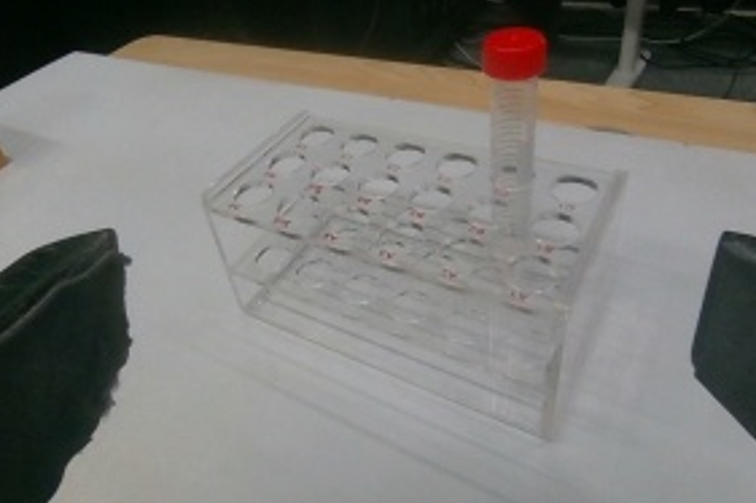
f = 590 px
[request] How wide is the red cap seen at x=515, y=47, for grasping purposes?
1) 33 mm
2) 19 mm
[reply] 2
